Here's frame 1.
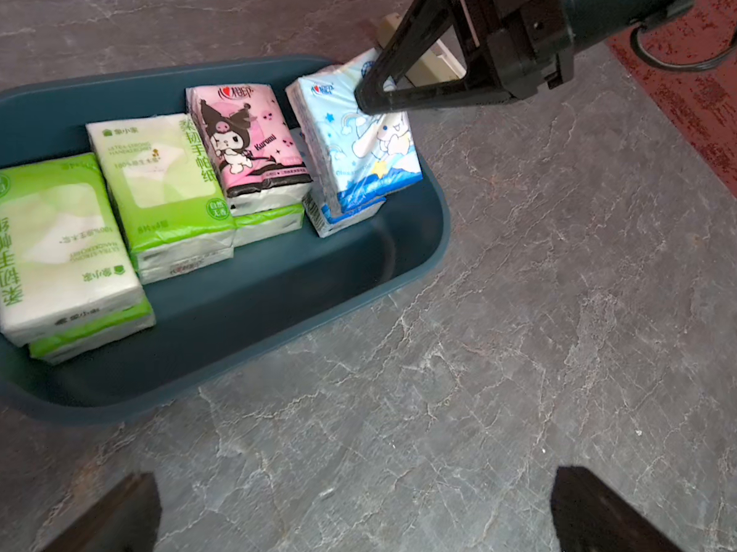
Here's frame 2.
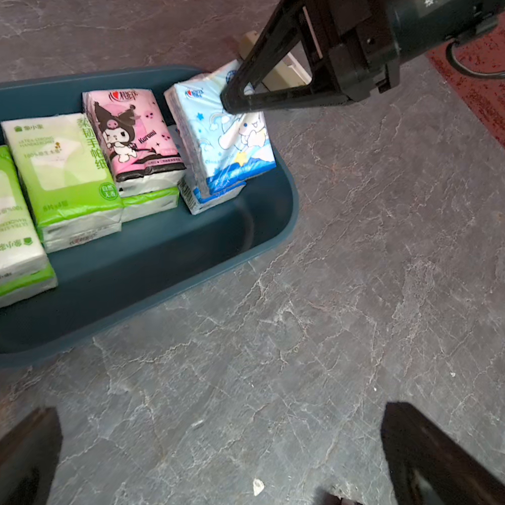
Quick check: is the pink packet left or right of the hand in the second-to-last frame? left
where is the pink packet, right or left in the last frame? left
